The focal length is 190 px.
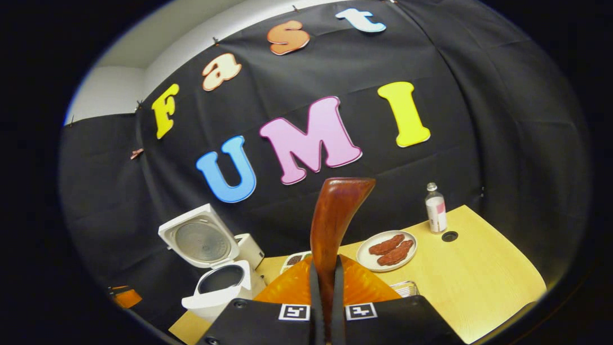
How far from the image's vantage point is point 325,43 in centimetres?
63.3

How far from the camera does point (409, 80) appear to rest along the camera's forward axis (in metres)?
0.587

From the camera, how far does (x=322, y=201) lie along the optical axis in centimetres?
10.9

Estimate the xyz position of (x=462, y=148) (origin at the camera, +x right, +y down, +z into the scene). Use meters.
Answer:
(0.686, -0.129, 0.578)

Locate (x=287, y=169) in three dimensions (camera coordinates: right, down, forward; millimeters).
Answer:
(-78, -12, 759)

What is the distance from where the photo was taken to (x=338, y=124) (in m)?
0.684

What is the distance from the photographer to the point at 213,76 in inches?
29.34

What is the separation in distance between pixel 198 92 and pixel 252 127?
0.446 meters

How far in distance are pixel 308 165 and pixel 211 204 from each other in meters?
0.537

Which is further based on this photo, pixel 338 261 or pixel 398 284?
pixel 398 284

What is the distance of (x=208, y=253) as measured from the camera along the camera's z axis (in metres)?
0.506

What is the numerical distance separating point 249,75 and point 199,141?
0.436 meters

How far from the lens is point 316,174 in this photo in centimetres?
73.9

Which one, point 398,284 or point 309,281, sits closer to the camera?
point 309,281

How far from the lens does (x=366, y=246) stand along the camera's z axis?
22.07 inches

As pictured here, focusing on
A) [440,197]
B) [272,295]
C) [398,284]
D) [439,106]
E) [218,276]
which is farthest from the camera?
[439,106]

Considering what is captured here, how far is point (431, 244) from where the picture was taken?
16.25 inches

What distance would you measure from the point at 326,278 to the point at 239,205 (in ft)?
2.598

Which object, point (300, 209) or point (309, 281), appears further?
point (300, 209)

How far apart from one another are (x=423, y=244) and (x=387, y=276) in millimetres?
164

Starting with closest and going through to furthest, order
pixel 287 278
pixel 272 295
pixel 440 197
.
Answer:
pixel 272 295 < pixel 287 278 < pixel 440 197

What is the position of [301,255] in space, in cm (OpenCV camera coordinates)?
(-2.9, 38.7, 68.1)

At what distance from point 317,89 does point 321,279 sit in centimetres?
74.1
